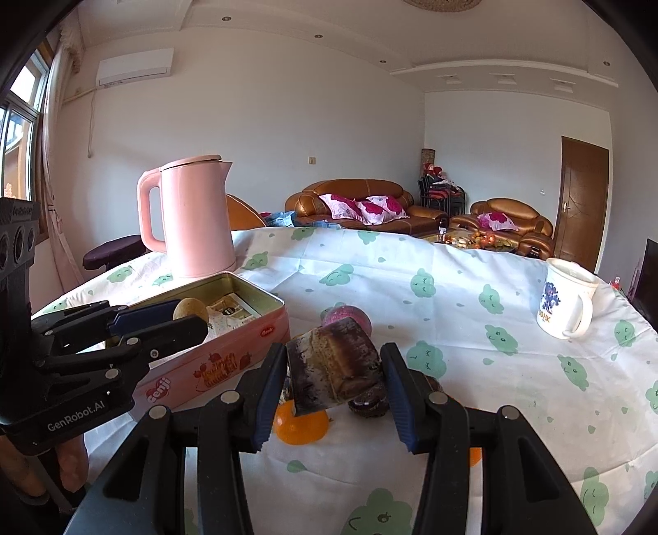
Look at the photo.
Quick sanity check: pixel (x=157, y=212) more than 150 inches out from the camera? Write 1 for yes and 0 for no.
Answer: 0
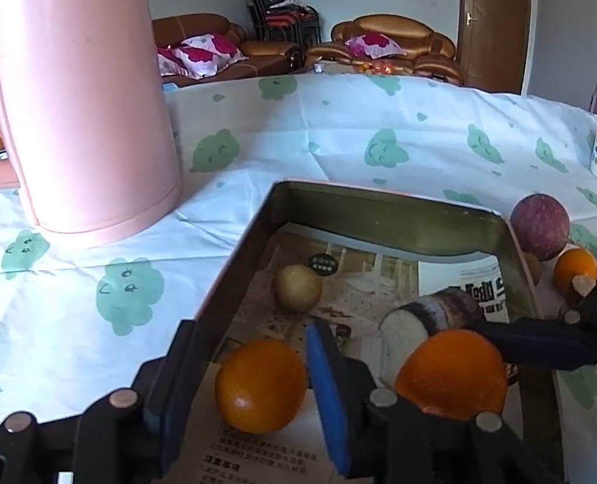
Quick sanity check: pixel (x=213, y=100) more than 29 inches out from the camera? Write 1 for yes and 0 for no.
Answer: 0
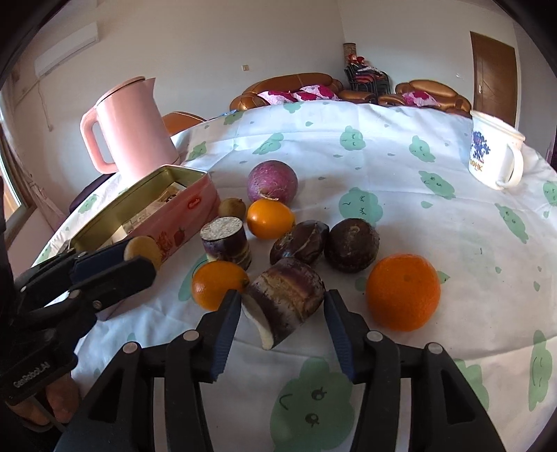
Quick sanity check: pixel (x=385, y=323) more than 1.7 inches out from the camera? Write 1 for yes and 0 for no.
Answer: 1
